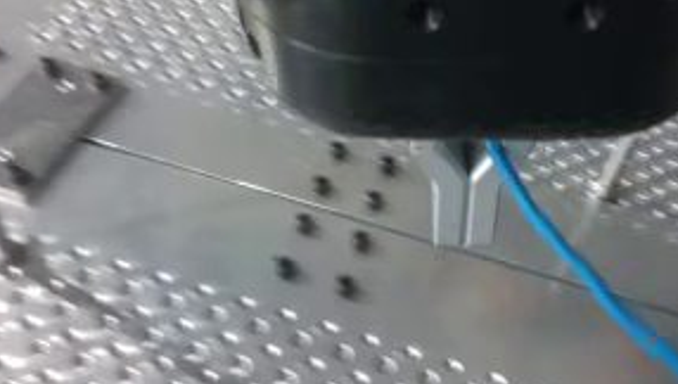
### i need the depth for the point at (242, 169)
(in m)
0.402

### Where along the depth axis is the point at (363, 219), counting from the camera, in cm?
38.4

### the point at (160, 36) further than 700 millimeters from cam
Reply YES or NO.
NO

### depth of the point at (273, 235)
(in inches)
14.6

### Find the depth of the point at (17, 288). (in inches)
13.2

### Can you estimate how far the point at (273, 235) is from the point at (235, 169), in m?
0.052

